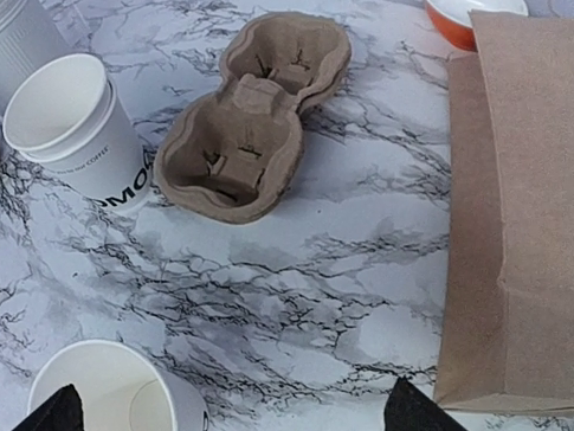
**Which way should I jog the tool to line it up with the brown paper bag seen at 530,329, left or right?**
Should be right.

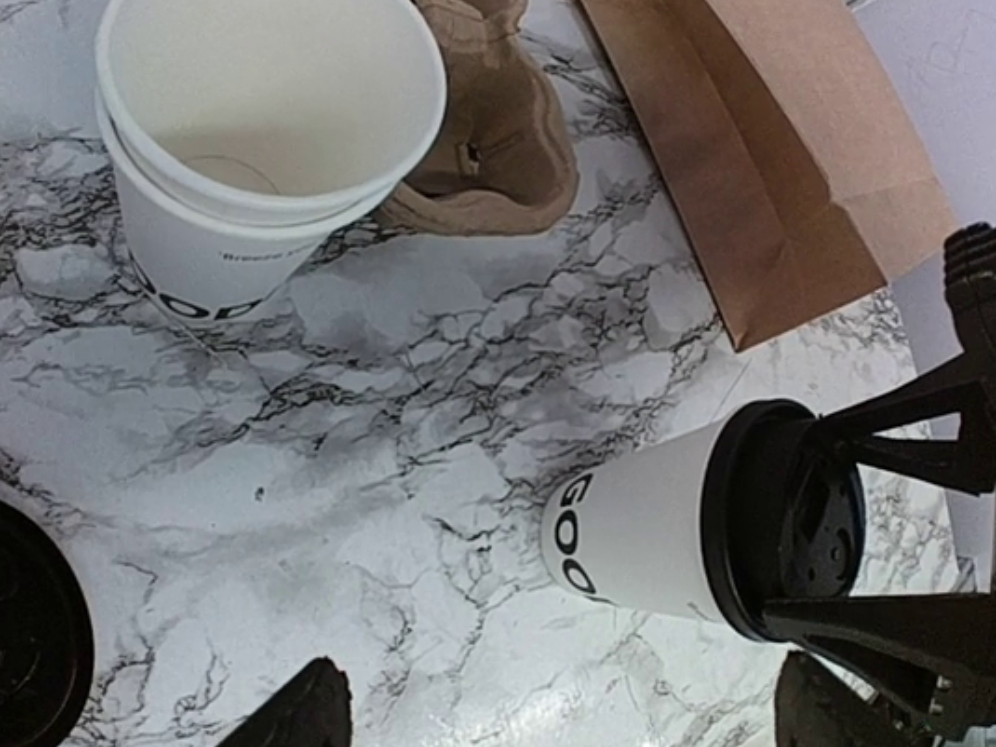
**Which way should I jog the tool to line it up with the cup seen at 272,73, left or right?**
Should be left.

